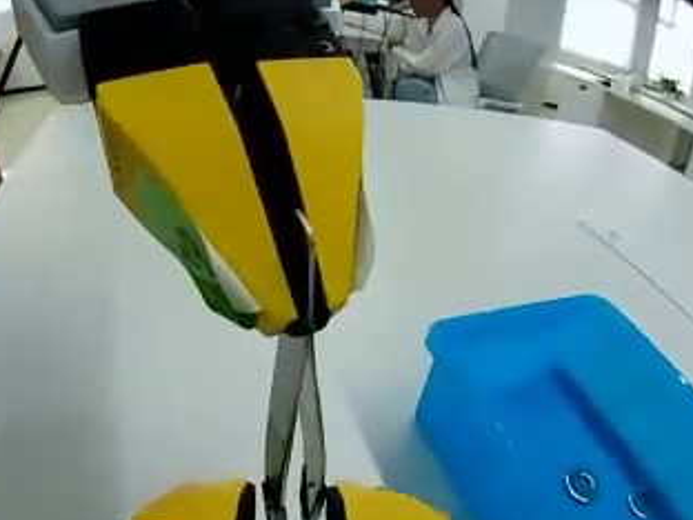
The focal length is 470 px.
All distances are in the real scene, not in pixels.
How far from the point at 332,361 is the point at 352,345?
18mm

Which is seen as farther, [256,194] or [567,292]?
[567,292]

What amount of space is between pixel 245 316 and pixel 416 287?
25.0 centimetres

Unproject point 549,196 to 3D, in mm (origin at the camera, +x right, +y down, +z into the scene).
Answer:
(241, -75, 516)

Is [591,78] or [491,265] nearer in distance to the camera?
[491,265]

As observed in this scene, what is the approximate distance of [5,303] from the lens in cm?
22.8

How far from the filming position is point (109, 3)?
0.07 m

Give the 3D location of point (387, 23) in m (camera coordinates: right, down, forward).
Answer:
(0.238, -1.227, 2.223)

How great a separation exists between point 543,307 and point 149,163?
0.20m

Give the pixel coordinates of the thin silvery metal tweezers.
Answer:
(285,392)

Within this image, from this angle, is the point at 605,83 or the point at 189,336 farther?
the point at 605,83

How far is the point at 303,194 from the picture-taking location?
2.94 inches

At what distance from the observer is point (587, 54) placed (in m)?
4.53

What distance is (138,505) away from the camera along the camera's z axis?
0.15 meters

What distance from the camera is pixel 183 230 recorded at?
0.07 metres

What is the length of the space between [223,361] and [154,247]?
12.1 cm

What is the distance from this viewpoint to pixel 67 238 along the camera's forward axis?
297mm

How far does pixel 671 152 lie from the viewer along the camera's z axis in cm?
277.3
